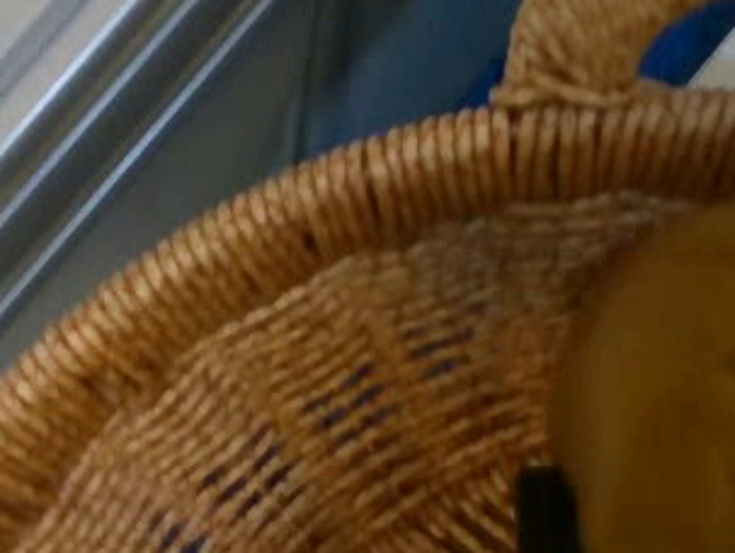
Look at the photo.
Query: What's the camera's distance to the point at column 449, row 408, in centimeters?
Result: 25.7 centimeters
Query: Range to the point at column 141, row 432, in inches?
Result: 10.0 inches
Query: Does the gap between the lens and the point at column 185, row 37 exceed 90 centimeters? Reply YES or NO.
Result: NO
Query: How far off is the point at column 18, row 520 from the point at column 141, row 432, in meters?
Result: 0.025 meters
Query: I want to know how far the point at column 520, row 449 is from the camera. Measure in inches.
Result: 10.3 inches
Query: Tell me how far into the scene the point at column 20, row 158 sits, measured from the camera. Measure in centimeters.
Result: 40.3 centimeters
